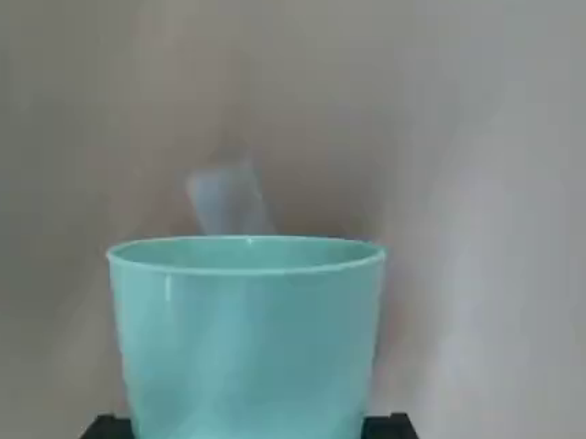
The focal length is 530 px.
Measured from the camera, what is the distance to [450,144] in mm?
226

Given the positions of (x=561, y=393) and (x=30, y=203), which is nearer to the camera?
(x=561, y=393)

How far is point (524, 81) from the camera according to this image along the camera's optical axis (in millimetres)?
224

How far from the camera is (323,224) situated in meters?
0.23

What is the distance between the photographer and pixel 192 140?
0.23 m

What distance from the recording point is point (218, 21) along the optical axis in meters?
0.24

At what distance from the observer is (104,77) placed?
24.0cm

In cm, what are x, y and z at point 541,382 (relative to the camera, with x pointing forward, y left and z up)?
(21.8, -10.5, -6.9)

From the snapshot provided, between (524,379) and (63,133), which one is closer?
(524,379)

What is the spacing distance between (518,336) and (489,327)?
13mm

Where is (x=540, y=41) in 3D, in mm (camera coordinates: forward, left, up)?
(224, -102, 73)

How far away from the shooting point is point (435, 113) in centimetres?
22.7

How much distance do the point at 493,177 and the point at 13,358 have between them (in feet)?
0.75

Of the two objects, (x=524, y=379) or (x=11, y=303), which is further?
(x=11, y=303)

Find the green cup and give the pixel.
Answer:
(244, 393)

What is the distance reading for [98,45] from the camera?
0.24 m

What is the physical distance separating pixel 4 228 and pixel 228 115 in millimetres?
115

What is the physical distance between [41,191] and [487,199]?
0.643 feet
